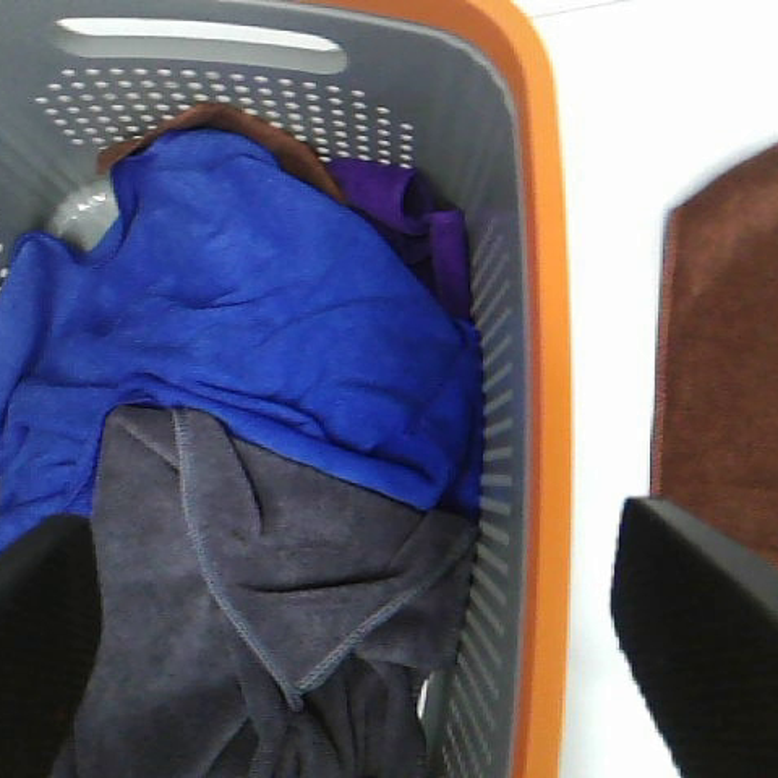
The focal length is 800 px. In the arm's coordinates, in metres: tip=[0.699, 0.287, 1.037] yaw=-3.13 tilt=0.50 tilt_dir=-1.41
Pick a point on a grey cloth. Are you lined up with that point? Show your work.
Grey cloth: at (271, 616)
Going straight down, the gripper lands at: (380, 496)
Gap right in the picture ≈ -0.049 m
Gap up in the picture ≈ -0.054 m
Picture right, in the arm's axes = (cos(yaw), sin(yaw)) = (cos(-3.13), sin(-3.13)) = (-1.000, -0.012)
Picture up, in the arm's axes = (-sin(yaw), cos(yaw)) = (0.012, -1.000)
Move = gap right × picture right + gap up × picture up = -0.049 × (-1.000, -0.012) + (-0.054) × (0.012, -1.000) = (0.048, 0.055) m
New position = tip + move = (0.699, 0.287) + (0.048, 0.055) = (0.747, 0.342) m
Length of the move = √(0.048² + 0.055²) = 0.073 m
Lined up (within 0.02 m)? 0.073 ≥ 0.02, so no
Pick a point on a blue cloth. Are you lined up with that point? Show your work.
Blue cloth: at (222, 308)
Going straight down, the gripper lands at: (380, 496)
Gap right in the picture ≈ -0.077 m
Gap up in the picture ≈ 0.088 m
Picture right, in the arm's axes = (cos(yaw), sin(yaw)) = (cos(-3.13), sin(-3.13)) = (-1.000, -0.012)
Picture up, in the arm's axes = (-sin(yaw), cos(yaw)) = (0.012, -1.000)
Move = gap right × picture right + gap up × picture up = -0.077 × (-1.000, -0.012) + 0.088 × (0.012, -1.000) = (0.078, -0.087) m
New position = tip + move = (0.699, 0.287) + (0.078, -0.087) = (0.777, 0.200) m
Length of the move = √(0.078² + (-0.087)²) = 0.117 m
Lined up (within 0.02 m)? 0.117 ≥ 0.02, so no
